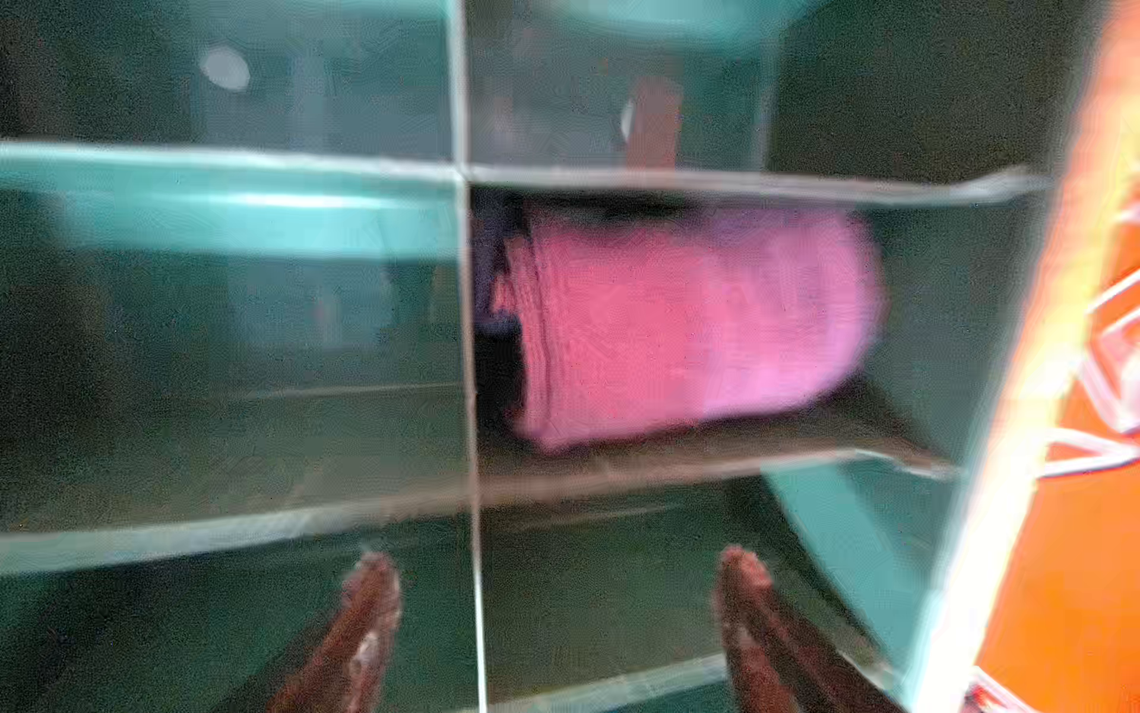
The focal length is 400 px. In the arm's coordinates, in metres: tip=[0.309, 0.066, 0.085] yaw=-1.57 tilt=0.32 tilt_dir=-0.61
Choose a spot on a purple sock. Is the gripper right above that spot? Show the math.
Purple sock: pixel (678, 327)
Going straight down, the gripper lands at: (521, 443)
Gap right in the picture ≈ 0.028 m
Gap up in the picture ≈ 0.054 m
Picture right, in the arm's axes = (cos(yaw), sin(yaw)) = (cos(-1.57), sin(-1.57)) = (0.001, -1.000)
Picture up, in the arm's axes = (-sin(yaw), cos(yaw)) = (1.000, 0.001)
Move = gap right · picture right + gap up · picture up = 0.028 · (0.001, -1.000) + 0.054 · (1.000, 0.001) = (0.054, -0.028) m
Goal = tip + move = (0.309, 0.066) + (0.054, -0.028) = (0.363, 0.038) m
Length of the move = √(0.054² + (-0.028)²) = 0.061 m
Lined up (within 0.02 m)? 0.061 ≥ 0.02, so no
